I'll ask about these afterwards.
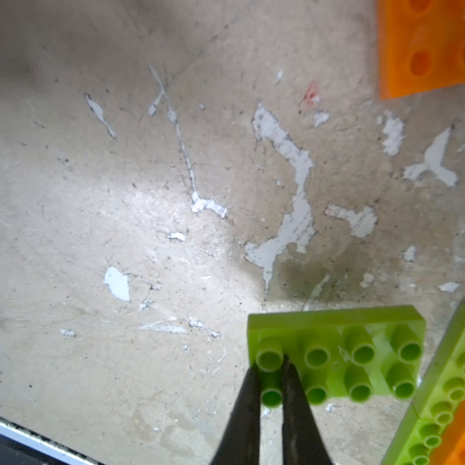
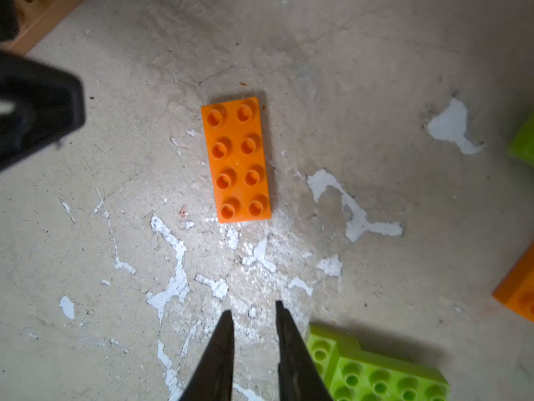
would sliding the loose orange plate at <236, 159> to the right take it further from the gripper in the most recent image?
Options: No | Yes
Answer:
No
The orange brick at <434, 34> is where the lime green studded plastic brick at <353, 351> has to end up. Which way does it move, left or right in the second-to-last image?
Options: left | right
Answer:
right
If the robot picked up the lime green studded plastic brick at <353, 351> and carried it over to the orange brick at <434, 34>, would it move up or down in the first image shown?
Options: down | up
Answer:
up
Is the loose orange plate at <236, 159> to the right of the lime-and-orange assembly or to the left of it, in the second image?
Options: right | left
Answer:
left
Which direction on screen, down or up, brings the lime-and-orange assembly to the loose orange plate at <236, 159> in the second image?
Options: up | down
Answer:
up
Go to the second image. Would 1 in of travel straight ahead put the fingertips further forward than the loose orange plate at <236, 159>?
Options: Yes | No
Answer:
No
